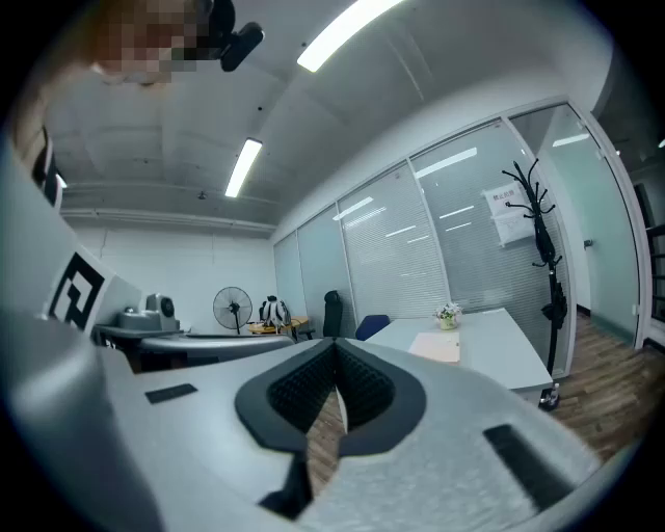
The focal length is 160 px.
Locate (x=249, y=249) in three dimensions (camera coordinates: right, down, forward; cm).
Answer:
(-200.1, -26.6, 340.8)

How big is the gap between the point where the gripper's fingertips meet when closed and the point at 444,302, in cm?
148.2

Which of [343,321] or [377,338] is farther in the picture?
[343,321]

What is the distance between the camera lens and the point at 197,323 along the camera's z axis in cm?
228.5

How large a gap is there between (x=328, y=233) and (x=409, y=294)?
137.7 centimetres

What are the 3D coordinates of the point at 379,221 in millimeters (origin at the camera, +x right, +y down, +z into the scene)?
(497, -437, 1668)

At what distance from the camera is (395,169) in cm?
151.5

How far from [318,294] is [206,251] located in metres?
2.614

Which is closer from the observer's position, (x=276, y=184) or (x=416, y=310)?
(x=416, y=310)

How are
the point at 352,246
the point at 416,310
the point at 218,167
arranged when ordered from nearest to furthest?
the point at 416,310
the point at 352,246
the point at 218,167

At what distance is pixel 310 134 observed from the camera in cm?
221.3

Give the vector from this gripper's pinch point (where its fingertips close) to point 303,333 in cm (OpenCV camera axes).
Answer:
(-42.5, 94.8, 193.4)

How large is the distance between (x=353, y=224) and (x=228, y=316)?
2.692 metres

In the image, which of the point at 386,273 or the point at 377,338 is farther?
the point at 386,273

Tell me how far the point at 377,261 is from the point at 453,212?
889 mm

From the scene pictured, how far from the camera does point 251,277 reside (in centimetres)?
324.0

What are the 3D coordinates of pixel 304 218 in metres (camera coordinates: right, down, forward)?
(-0.532, -0.755, 2.691)

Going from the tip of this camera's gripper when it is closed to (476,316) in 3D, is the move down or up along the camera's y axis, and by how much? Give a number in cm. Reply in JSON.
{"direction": "down", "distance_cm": 36.3}

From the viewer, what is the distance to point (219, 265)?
2.887 m

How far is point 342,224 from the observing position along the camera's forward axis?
2.063 meters

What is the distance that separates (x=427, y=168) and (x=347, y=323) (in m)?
1.992

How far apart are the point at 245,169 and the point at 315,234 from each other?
1.385 m

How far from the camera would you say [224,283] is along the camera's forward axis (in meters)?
2.860

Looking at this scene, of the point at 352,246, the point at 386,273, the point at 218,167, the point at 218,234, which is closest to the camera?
the point at 386,273

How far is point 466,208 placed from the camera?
1.049m

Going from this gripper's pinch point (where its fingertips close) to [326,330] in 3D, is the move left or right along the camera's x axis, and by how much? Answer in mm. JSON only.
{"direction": "left", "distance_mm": 100}

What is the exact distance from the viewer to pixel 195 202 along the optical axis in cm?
271.4
